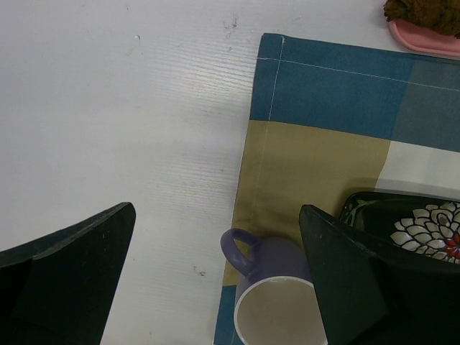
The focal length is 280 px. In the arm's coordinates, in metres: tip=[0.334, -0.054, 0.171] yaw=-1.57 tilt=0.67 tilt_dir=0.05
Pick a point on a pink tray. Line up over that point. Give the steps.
Pink tray: at (417, 39)
Going straight down, the gripper lands at: (228, 161)
Offset right in the picture ≈ 0.172 m
Offset up in the picture ≈ 0.117 m
Picture right, in the arm's axes = (cos(yaw), sin(yaw)) = (cos(-1.57), sin(-1.57)) = (0.001, -1.000)
Picture up, in the arm's axes = (-sin(yaw), cos(yaw)) = (1.000, 0.001)
Move = offset right × picture right + offset up × picture up = 0.172 × (0.001, -1.000) + 0.117 × (1.000, 0.001) = (0.117, -0.172) m
New position = tip + move = (0.334, -0.054) + (0.117, -0.172) = (0.451, -0.226) m
Distance to move = √(0.117² + (-0.172)²) = 0.208 m
Lined up before the move (within 0.02 m)? 0.208 ≥ 0.02, so no
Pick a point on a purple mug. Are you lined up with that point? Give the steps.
Purple mug: at (277, 309)
Going straight down, the gripper lands at: (228, 161)
Offset right in the picture ≈ 0.049 m
Offset up in the picture ≈ -0.132 m
Picture right, in the arm's axes = (cos(yaw), sin(yaw)) = (cos(-1.57), sin(-1.57)) = (0.001, -1.000)
Picture up, in the arm's axes = (-sin(yaw), cos(yaw)) = (1.000, 0.001)
Move = offset right × picture right + offset up × picture up = 0.049 × (0.001, -1.000) + (-0.132) × (1.000, 0.001) = (-0.132, -0.049) m
New position = tip + move = (0.334, -0.054) + (-0.132, -0.049) = (0.202, -0.103) m
Distance to move = √((-0.132)² + (-0.049)²) = 0.141 m
Lined up (within 0.02 m)? 0.141 ≥ 0.02, so no
